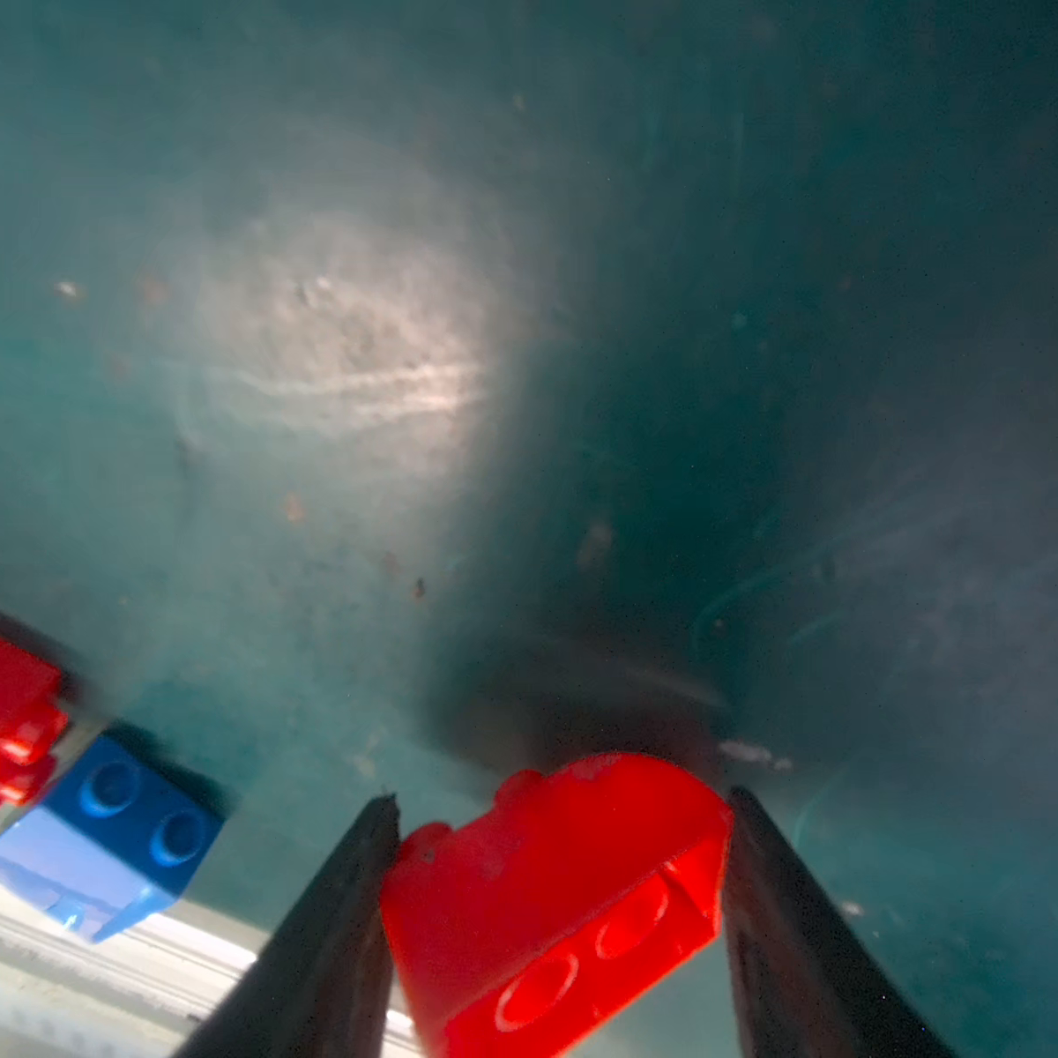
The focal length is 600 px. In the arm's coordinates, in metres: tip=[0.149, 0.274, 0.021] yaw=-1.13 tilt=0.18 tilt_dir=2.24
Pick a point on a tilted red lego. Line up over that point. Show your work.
Tilted red lego: at (546, 906)
Going straight down, the gripper lands at: (534, 839)
Error right in the image ≈ 0.004 m
Error up in the image ≈ 0.007 m, ignoring height (the point only appears below the landing spot because of the viewpoint)
Image right, in the arm's axes = (cos(yaw), sin(yaw)) = (cos(-1.13), sin(-1.13)) = (0.427, -0.904)
Image up, in the arm's axes = (-sin(yaw), cos(yaw)) = (0.904, 0.427)
Move = error right · image right + error up · image up = 0.004 · (0.427, -0.904) + 0.007 · (0.904, 0.427) = (0.008, -0.001) m
New position = tip + move = (0.149, 0.274) + (0.008, -0.001) = (0.157, 0.273) m
Distance to move = √(0.008² + (-0.001)²) = 0.008 m
Lined up already (within 0.02 m)? 0.008 < 0.02, so yes
